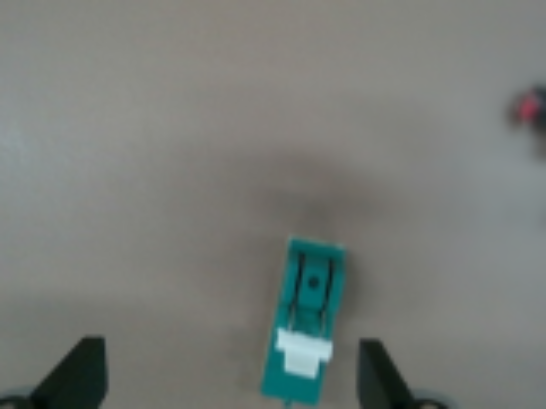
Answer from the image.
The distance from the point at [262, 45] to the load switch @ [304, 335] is 240mm.
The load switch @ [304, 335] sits 304mm from the camera.
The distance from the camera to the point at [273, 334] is 315mm.
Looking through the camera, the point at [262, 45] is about 367mm away.
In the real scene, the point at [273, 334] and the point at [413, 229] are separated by 142mm, point to point.
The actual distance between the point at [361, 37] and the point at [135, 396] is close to 351mm.
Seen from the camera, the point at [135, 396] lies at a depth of 339mm.
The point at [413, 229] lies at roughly 354mm from the camera.
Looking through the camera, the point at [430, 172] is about 358mm away.
